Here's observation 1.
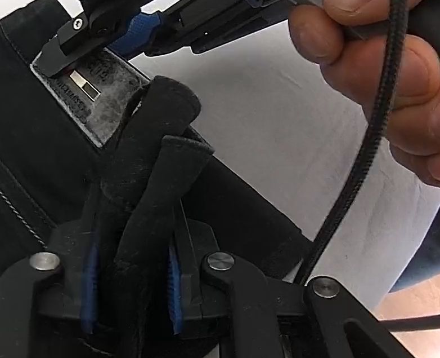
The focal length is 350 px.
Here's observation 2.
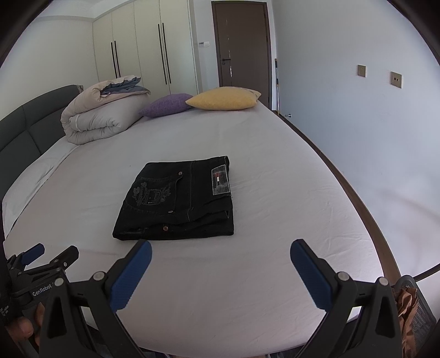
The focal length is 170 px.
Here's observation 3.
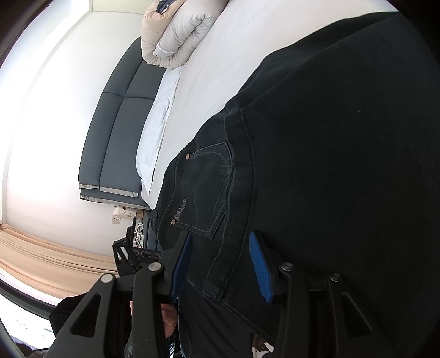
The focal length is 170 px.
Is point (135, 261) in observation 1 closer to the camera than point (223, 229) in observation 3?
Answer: yep
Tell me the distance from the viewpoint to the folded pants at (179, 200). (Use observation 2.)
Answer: approximately 0.34 meters
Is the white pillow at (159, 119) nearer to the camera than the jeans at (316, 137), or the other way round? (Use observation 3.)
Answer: the jeans
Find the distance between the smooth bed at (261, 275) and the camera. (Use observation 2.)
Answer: approximately 0.24 meters
